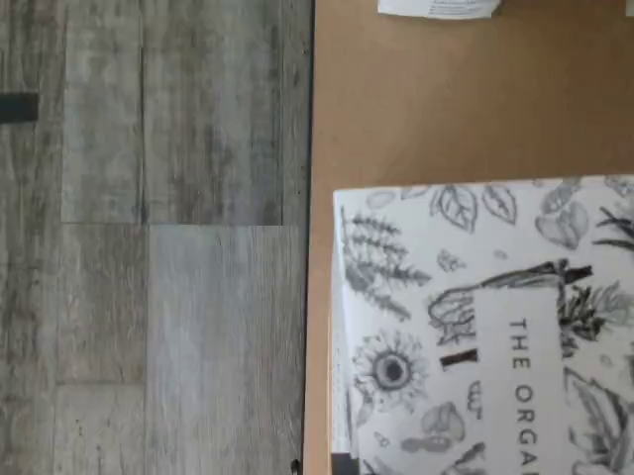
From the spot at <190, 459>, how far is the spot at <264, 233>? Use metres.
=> Roughly 0.144 metres.
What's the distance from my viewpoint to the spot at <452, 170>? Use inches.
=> Roughly 11.9 inches from the viewpoint.
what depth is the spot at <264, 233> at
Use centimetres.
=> It's 37.2 centimetres away.
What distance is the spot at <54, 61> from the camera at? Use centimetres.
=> It's about 37.3 centimetres away.
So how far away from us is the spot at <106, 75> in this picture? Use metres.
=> Its depth is about 0.373 metres.
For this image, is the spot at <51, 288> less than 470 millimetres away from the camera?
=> Yes.
